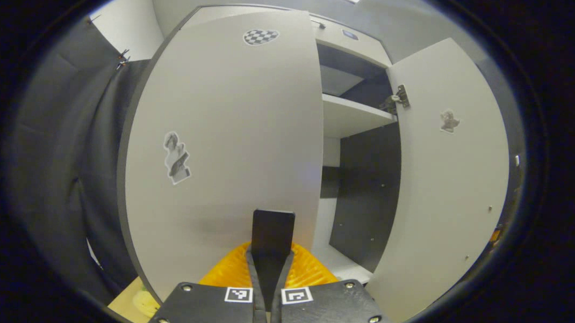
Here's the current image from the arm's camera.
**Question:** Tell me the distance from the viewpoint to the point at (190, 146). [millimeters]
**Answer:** About 155 millimeters.

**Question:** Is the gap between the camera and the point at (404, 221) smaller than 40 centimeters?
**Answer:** Yep.

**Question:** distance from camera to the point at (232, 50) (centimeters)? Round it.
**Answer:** About 17 centimeters.

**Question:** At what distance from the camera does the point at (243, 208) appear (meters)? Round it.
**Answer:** About 0.17 meters.

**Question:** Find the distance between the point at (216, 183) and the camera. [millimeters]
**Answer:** About 163 millimeters.

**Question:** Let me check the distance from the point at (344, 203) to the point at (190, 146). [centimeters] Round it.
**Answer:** About 43 centimeters.

